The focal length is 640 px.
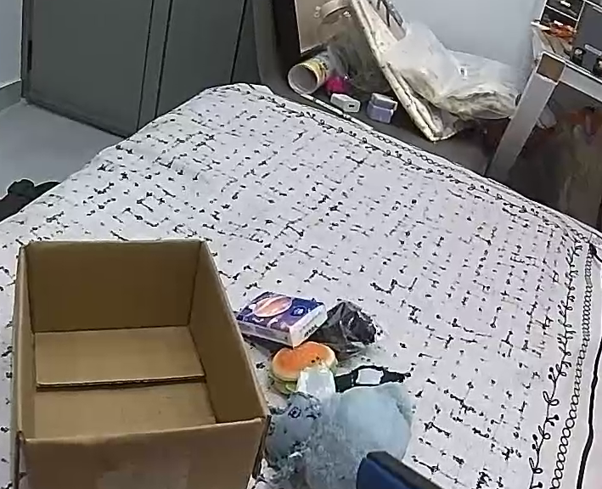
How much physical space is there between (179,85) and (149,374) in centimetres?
131.5

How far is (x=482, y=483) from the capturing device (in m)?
0.488

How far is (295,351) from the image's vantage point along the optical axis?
537mm

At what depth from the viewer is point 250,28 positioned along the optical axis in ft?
5.039

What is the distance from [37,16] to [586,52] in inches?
60.66

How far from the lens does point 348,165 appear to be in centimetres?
90.2

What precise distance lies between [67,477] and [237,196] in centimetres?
46.8

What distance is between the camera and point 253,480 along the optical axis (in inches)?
17.68

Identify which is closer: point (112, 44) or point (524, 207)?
point (524, 207)

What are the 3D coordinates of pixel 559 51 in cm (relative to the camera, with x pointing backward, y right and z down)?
(-94.0, 43.3, -31.5)

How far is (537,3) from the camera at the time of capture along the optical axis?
124.0 centimetres

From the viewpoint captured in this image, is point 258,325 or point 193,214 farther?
point 193,214

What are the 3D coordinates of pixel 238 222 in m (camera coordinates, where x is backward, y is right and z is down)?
(-0.719, -0.071, -0.026)

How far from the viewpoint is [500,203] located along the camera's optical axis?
35.87 inches

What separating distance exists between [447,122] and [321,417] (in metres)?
0.860

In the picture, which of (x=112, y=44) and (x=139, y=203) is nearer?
(x=139, y=203)

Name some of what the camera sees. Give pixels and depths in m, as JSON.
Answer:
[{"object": "bedspread", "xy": [377, 217], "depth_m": 0.802}, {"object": "orange-and-green soft toy", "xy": [302, 366], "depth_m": 0.517}, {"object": "blue plush toy", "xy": [343, 434], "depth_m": 0.418}, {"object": "tissue pack", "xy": [281, 317], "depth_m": 0.557}]

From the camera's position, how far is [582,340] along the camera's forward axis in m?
0.687
